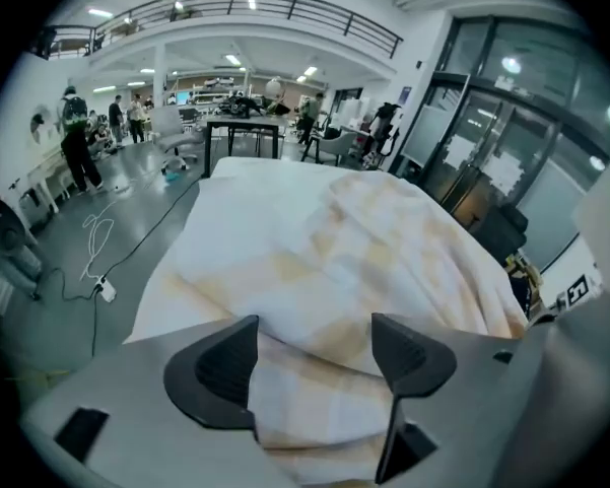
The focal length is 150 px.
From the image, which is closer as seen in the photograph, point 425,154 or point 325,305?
point 325,305

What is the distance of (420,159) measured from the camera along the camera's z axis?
2.443 m

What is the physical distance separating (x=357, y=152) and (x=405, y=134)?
3.923 ft

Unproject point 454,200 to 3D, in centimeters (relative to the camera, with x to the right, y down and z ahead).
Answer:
(249.1, -74.4, 186.2)

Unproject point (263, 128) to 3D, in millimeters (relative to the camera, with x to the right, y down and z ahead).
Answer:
(-321, -859, 970)

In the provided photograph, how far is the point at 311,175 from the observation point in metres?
0.310

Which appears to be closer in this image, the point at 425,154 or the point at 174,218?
the point at 174,218

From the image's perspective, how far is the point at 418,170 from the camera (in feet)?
8.604

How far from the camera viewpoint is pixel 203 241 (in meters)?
0.154

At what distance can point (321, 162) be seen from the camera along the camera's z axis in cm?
152.7

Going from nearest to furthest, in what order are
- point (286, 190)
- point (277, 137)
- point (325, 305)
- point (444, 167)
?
point (325, 305) → point (286, 190) → point (277, 137) → point (444, 167)

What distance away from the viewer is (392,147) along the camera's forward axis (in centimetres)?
256.6

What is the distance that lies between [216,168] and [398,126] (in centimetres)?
358.7

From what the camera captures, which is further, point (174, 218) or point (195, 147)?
point (195, 147)

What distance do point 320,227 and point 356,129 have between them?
3684mm

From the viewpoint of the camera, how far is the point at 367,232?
21.5 centimetres

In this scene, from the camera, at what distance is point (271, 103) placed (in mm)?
1215

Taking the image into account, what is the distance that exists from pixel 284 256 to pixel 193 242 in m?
0.104

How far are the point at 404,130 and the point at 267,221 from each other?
4.052m

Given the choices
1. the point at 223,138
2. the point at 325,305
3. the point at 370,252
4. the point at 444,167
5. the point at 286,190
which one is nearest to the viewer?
the point at 325,305

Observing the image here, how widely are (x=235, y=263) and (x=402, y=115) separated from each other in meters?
3.899

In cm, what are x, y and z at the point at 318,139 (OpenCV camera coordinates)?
(11.9, -104.8, 135.5)

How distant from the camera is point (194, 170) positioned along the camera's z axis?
170.5 cm
